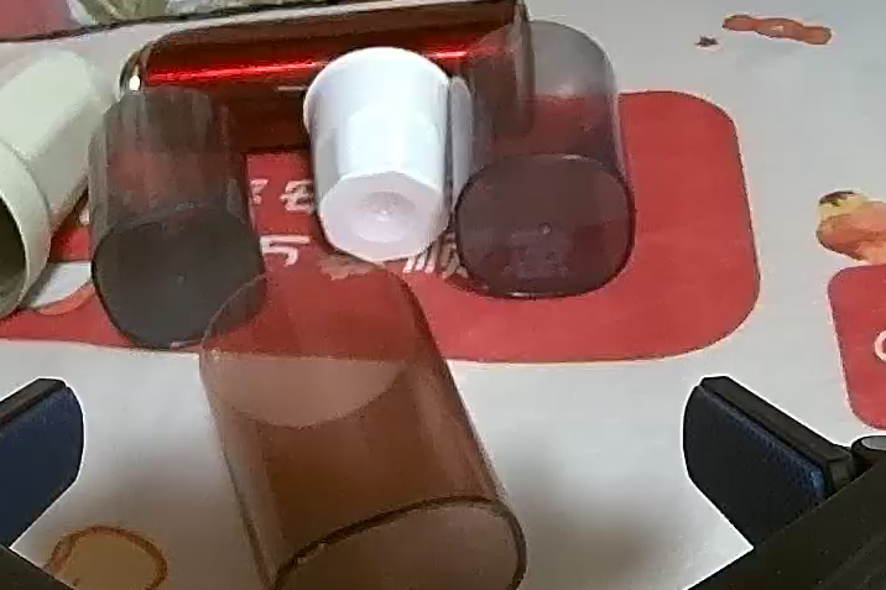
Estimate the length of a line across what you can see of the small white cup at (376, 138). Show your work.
True size: about 8.5 cm
Endpoints: (375, 261), (377, 47)
Size in pixels = sqrt((377 - 375)^2 + (261 - 47)^2) = 214 px
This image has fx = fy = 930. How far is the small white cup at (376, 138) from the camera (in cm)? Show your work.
Distance from the camera = focal length * true size / size in pixels = 930 * 8.5 / 214 = 36.9 cm
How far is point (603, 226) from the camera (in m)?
0.296
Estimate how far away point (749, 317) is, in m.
0.284
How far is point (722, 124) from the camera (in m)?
0.385
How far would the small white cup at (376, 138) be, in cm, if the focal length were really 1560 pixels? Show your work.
Distance from the camera = focal length * true size / size in pixels = 1560 * 8.5 / 214 = 62.0 cm
